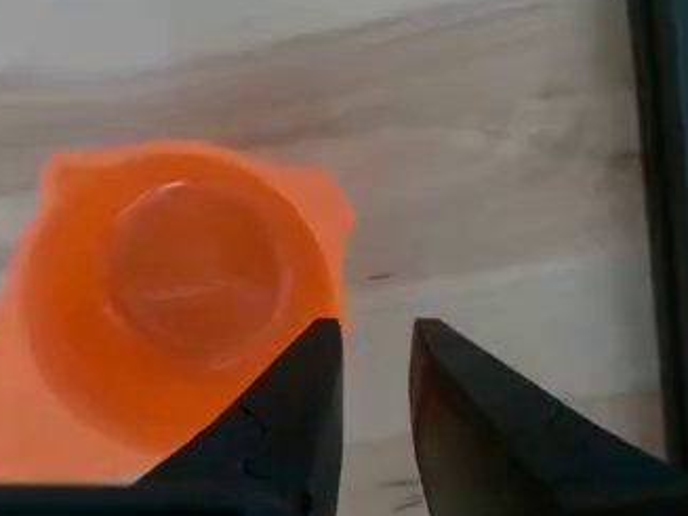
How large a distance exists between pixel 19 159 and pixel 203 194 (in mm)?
51

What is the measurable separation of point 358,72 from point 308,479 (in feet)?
0.45

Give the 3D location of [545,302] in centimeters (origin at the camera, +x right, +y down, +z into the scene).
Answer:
(5.7, 1.2, 19.7)

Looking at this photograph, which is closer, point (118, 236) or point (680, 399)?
point (118, 236)

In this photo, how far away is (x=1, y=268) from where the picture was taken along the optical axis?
0.18 m

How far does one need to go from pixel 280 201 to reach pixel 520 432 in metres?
0.12

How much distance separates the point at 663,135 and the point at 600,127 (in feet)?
0.05

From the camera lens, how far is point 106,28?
0.567 ft

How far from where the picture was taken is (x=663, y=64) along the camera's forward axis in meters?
0.18

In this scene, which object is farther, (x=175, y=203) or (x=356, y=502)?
(x=356, y=502)

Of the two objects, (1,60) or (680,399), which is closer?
(1,60)

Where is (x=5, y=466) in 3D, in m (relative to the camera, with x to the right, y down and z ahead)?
(-0.091, 0.056, 0.181)

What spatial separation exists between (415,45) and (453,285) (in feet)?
0.22

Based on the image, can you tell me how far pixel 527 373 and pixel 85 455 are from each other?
12.4cm

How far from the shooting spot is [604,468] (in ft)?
0.21

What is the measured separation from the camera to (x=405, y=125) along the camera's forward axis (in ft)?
0.60

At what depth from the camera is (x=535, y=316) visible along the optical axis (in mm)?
198

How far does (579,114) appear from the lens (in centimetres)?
18.8

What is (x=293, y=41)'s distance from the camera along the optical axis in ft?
0.58

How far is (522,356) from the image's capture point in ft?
0.66

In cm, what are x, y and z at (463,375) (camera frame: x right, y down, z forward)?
(1.4, 1.4, 8.4)
